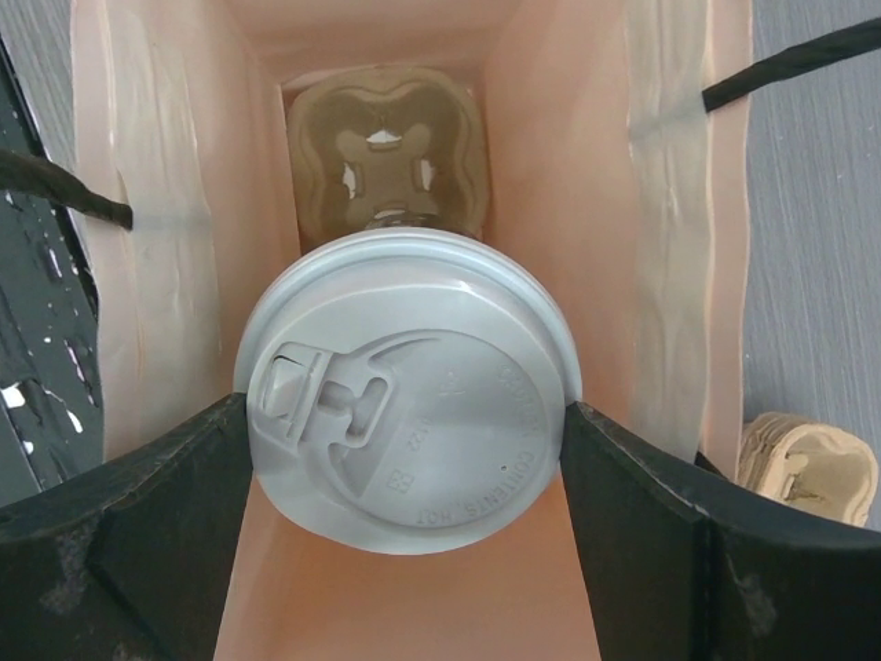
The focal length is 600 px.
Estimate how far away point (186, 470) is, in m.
0.10
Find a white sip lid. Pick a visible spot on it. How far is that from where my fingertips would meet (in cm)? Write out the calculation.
Where the fingertips would meet: at (407, 410), depth ~ 14.9 cm
White sip lid: at (408, 371), depth ~ 13.7 cm
Ahead = object depth - fingertip depth = 13.7 - 14.9 = -1.2 cm
Right of the fingertips ~ 0.0 cm
Down from the fingertips ~ -1.0 cm
Distance = sqrt(ahead**2 + right**2 + down**2) = sqrt((-1.2)**2 + 0.0**2 + (-1.0)**2) = 1.6 cm
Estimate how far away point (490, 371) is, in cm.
13.7
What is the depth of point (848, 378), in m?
0.52
